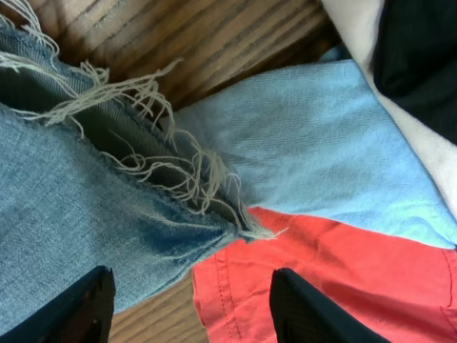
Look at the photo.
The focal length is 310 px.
**Question:** Determine whether the black garment at pixel (436, 53) is within 2 inches of the end-effector fingertips.
[A] Yes
[B] No
**Answer:** [B]

